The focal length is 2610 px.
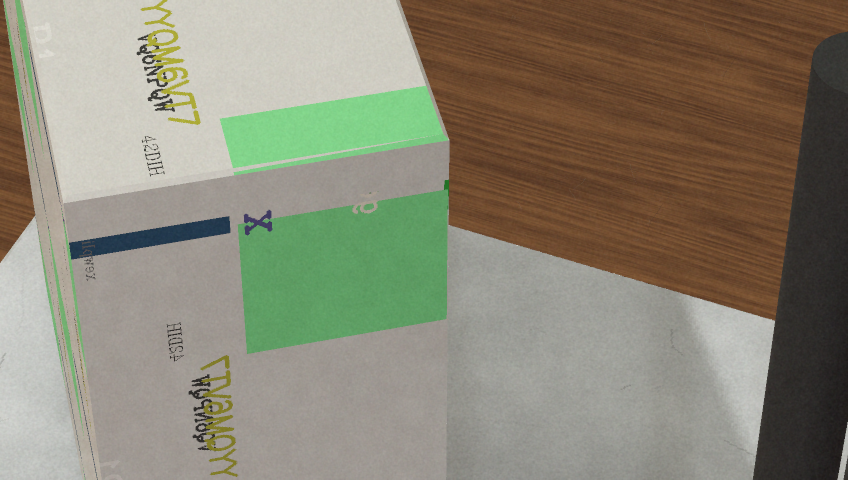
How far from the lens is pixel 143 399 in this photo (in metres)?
0.44

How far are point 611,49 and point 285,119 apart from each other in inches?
57.53

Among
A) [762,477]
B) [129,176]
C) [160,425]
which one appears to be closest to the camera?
[762,477]

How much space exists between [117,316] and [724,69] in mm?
1455

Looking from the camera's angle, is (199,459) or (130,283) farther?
(199,459)

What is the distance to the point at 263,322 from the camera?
43.2 centimetres

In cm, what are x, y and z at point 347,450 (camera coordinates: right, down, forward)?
(-1.3, 3.7, 46.0)

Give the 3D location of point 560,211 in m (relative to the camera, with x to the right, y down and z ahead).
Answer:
(0.091, -0.019, 1.747)

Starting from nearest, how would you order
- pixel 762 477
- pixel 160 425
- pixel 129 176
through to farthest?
1. pixel 762 477
2. pixel 129 176
3. pixel 160 425

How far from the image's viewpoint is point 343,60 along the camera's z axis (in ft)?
1.39

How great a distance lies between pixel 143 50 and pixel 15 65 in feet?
0.51

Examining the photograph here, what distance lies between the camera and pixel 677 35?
187.3cm

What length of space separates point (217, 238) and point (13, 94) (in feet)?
4.72

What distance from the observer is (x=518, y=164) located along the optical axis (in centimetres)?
177.9

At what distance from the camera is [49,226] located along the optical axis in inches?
20.27

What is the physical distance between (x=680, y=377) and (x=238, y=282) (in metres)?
0.23

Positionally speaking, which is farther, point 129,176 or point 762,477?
point 129,176

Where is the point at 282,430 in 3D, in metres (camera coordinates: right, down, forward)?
(-0.025, 0.033, 0.452)

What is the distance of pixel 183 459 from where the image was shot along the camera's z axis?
0.45 metres

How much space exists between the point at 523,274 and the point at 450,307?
0.02 meters

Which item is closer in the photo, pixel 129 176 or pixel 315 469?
pixel 129 176

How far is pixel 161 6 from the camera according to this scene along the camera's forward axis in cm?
43.4

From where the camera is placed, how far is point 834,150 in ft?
0.81
